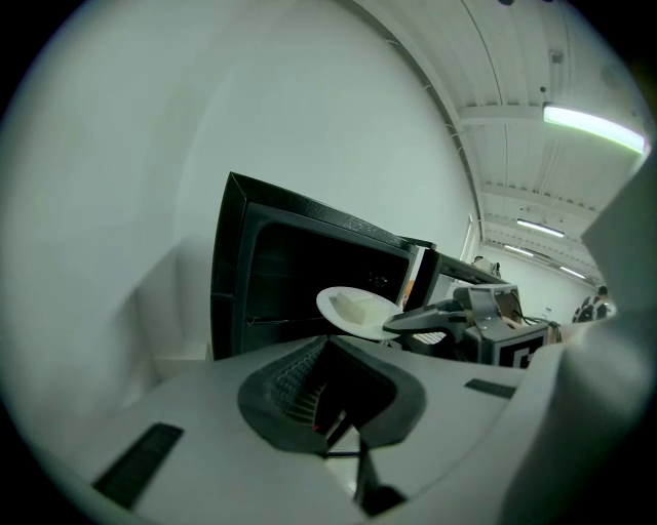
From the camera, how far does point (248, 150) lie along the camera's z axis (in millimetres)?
450

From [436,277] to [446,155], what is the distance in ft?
6.448

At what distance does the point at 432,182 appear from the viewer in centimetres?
123.8

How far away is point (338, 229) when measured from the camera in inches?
7.18

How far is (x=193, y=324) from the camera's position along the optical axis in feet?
1.541

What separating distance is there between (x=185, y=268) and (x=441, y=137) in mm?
2356

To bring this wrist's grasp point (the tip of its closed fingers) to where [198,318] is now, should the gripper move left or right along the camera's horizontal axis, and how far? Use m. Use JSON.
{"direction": "left", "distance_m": 0.511}

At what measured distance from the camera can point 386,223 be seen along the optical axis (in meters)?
0.993

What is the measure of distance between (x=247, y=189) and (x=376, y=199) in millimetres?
899

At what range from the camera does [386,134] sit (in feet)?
2.544

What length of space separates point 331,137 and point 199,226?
66.2 cm

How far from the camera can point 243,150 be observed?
0.440 metres

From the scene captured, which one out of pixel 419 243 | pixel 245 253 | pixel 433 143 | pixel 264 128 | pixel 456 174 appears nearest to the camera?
pixel 245 253

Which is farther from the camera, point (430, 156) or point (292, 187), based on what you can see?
point (430, 156)

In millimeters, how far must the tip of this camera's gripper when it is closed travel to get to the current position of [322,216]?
118

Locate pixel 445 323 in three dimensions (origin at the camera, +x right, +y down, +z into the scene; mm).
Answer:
(136, 71, 149)

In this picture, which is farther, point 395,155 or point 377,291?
point 395,155

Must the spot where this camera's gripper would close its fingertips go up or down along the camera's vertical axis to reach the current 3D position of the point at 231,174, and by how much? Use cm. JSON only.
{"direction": "up", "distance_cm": 12.6}

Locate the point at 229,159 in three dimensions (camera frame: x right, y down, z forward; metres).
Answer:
(-0.341, -0.357, 0.423)

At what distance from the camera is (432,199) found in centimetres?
130.9

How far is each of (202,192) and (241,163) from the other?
0.551 ft

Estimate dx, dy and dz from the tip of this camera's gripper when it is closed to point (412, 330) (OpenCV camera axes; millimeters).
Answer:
(95, 31, 58)

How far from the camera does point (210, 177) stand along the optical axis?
40.8 centimetres

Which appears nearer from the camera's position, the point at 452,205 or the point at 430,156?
the point at 430,156

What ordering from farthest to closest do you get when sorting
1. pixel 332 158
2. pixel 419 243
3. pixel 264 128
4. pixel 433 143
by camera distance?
pixel 433 143 → pixel 332 158 → pixel 264 128 → pixel 419 243

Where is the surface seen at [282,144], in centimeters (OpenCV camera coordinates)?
(-17.7, -46.4, 50.7)

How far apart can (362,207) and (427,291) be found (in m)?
0.662
